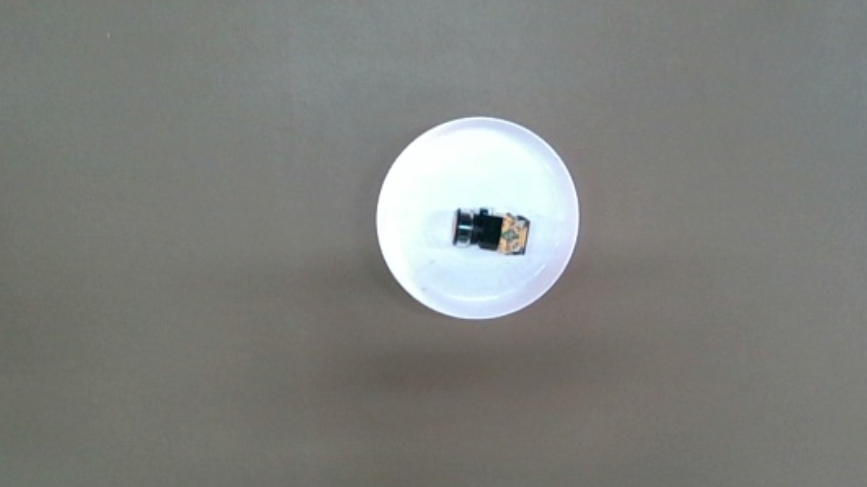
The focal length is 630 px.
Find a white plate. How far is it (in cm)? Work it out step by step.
Pixel: (472, 162)
Endpoints: (376, 218), (577, 218)
Span in pixels = 577 - 376 = 201 px
True span ~ 18.5 cm
Depth = focal length * true span / span in pixels = 630 * 18.5 / 201 = 58.0 cm
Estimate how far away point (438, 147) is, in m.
0.574
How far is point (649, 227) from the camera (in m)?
0.600
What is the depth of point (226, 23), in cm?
55.5
